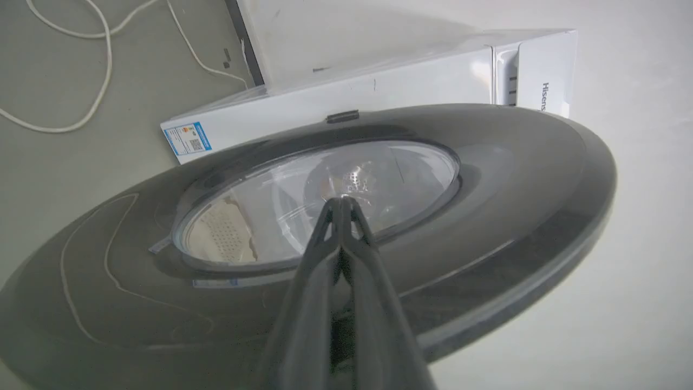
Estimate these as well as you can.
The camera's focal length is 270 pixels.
the spot at (105,118) observed depth ... 518 mm.
which farther the spot at (254,108) or the spot at (464,98) ... The spot at (254,108).
foreground pick, the spot at (104,177) vs the spot at (243,18) ... The spot at (104,177).
the spot at (126,64) camera depth ... 564 mm.
the spot at (119,76) distance from lens ... 548 mm.
d(the spot at (105,118), the spot at (104,177)) ... 121 mm.
